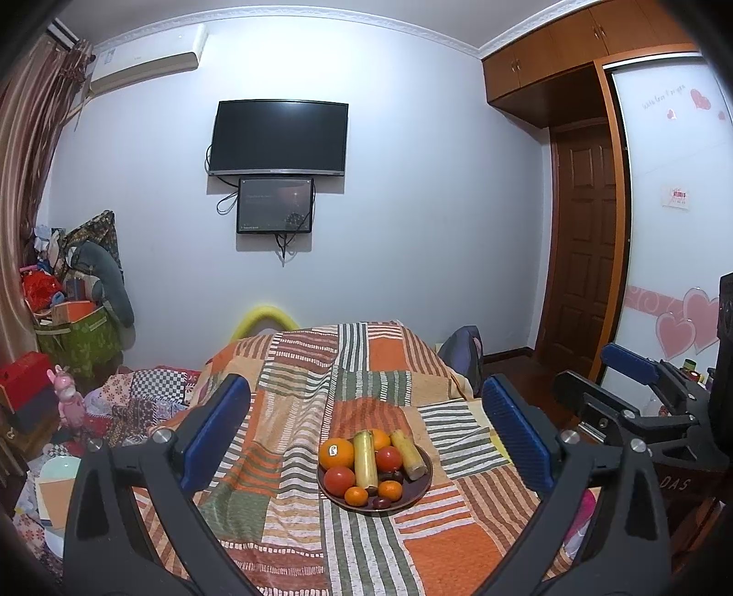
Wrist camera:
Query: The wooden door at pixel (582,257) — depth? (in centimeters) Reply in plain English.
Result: The wooden door at pixel (582,257) is at a depth of 164.0 cm.
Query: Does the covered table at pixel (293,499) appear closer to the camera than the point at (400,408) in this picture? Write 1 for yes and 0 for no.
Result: 1
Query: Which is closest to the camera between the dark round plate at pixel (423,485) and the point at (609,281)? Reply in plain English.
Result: The dark round plate at pixel (423,485) and the point at (609,281) differ in depth, and the closer of them is the dark round plate at pixel (423,485).
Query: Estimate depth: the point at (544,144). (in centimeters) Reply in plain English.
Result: Along the camera's viewing axis, the point at (544,144) is 179.5 cm out.
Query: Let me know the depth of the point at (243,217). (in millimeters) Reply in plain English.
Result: The point at (243,217) is at a depth of 1272 mm.
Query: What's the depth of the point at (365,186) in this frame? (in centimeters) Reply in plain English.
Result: The depth of the point at (365,186) is 149.4 cm.
